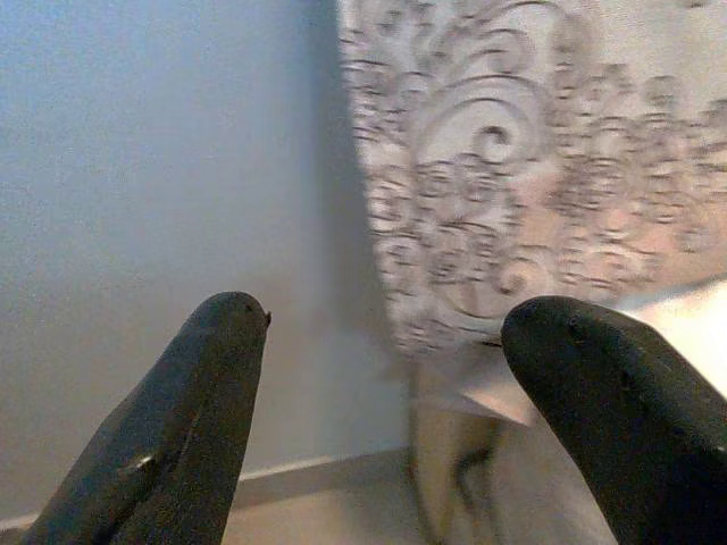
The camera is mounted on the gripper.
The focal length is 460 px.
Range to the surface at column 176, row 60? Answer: roughly 39.1 cm
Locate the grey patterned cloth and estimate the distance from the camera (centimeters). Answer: column 534, row 170, 27.7 cm
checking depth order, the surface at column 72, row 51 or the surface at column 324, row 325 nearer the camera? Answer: the surface at column 72, row 51
